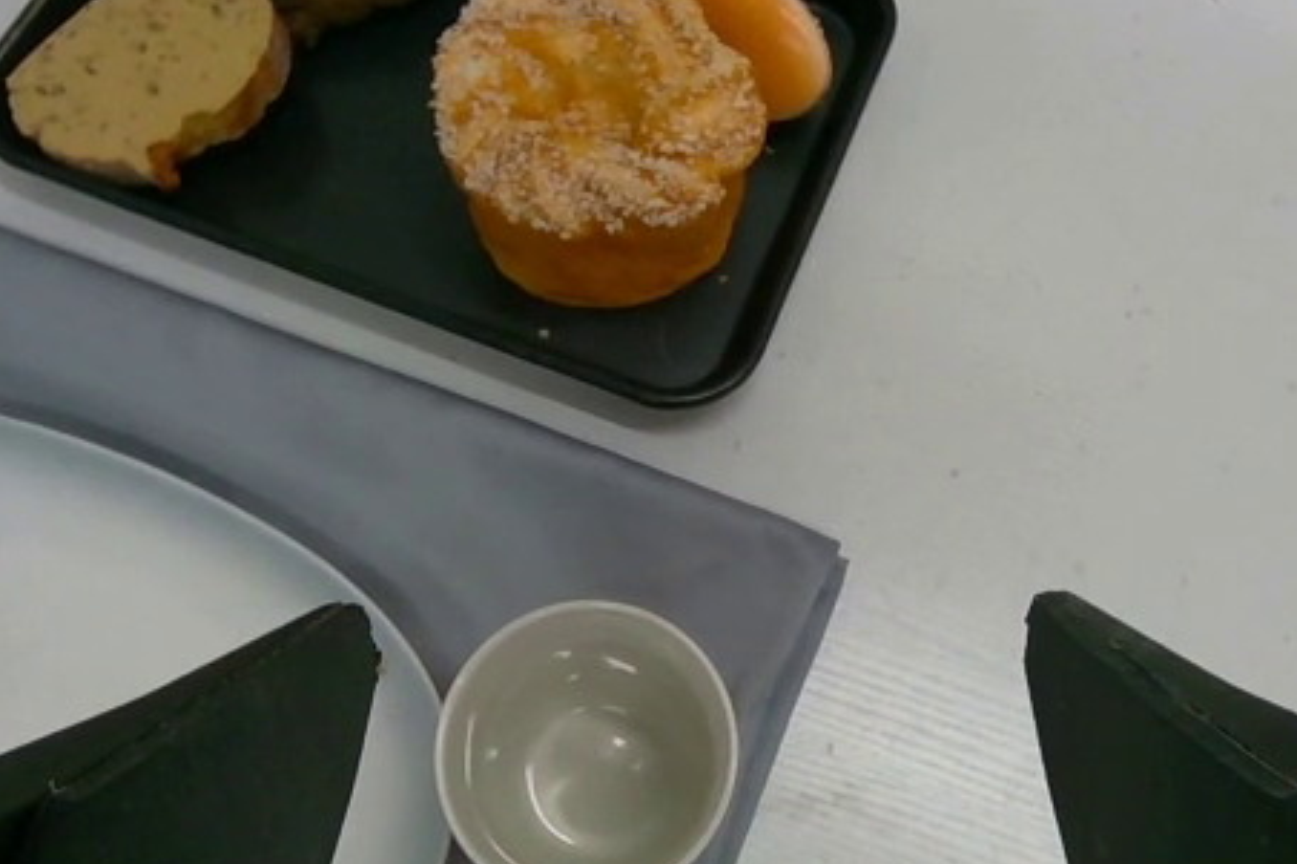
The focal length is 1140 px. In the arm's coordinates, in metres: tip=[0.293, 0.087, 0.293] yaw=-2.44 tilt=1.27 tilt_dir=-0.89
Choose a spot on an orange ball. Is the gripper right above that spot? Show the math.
Orange ball: at (761, 15)
Going straight down, the gripper lands at: (671, 803)
Gap right in the image ≈ 0.031 m
Gap up in the image ≈ 0.308 m
Image right, in the arm's axes = (cos(yaw), sin(yaw)) = (cos(-2.44), sin(-2.44)) = (-0.764, -0.645)
Image up, in the arm's axes = (-sin(yaw), cos(yaw)) = (0.645, -0.764)
Move = gap right × image right + gap up × image up = 0.031 × (-0.764, -0.645) + 0.308 × (0.645, -0.764) = (0.175, -0.255) m
New position = tip + move = (0.293, 0.087) + (0.175, -0.255) = (0.468, -0.168) m
Distance to move = √(0.175² + (-0.255)²) = 0.309 m
Lined up (within 0.02 m)? 0.309 ≥ 0.02, so no
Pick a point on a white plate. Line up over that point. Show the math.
White plate: at (21, 581)
Going straight down, the gripper lands at: (671, 803)
Gap right in the image ≈ -0.231 m
Gap up in the image ≈ 0.081 m
Image right, in the arm's axes = (cos(yaw), sin(yaw)) = (cos(-2.44), sin(-2.44)) = (-0.764, -0.645)
Image up, in the arm's axes = (-sin(yaw), cos(yaw)) = (0.645, -0.764)
Move = gap right × image right + gap up × image up = -0.231 × (-0.764, -0.645) + 0.081 × (0.645, -0.764) = (0.229, 0.087) m
New position = tip + move = (0.293, 0.087) + (0.229, 0.087) = (0.522, 0.174) m
Distance to move = √(0.229² + 0.087²) = 0.245 m
Lined up already (within 0.02 m)? 0.245 ≥ 0.02, so no
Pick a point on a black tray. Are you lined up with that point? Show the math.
Black tray: at (340, 193)
Going straight down, the gripper lands at: (671, 803)
Gap right in the image ≈ -0.141 m
Gap up in the image ≈ 0.251 m
Image right, in the arm's axes = (cos(yaw), sin(yaw)) = (cos(-2.44), sin(-2.44)) = (-0.764, -0.645)
Image up, in the arm's axes = (-sin(yaw), cos(yaw)) = (0.645, -0.764)
Move = gap right × image right + gap up × image up = -0.141 × (-0.764, -0.645) + 0.251 × (0.645, -0.764) = (0.270, -0.101) m
New position = tip + move = (0.293, 0.087) + (0.270, -0.101) = (0.563, -0.014) m
Distance to move = √(0.270² + (-0.101)²) = 0.288 m
Lined up (within 0.02 m)? 0.288 ≥ 0.02, so no
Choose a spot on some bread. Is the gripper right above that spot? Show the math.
Bread: at (173, 58)
Going straight down, the gripper lands at: (671, 803)
Gap right in the image ≈ -0.205 m
Gap up in the image ≈ 0.291 m
Image right, in the arm's axes = (cos(yaw), sin(yaw)) = (cos(-2.44), sin(-2.44)) = (-0.764, -0.645)
Image up, in the arm's axes = (-sin(yaw), cos(yaw)) = (0.645, -0.764)
Move = gap right × image right + gap up × image up = -0.205 × (-0.764, -0.645) + 0.291 × (0.645, -0.764) = (0.344, -0.090) m
New position = tip + move = (0.293, 0.087) + (0.344, -0.090) = (0.637, -0.003) m
Distance to move = √(0.344² + (-0.090)²) = 0.356 m
Lined up (within 0.02 m)? 0.356 ≥ 0.02, so no
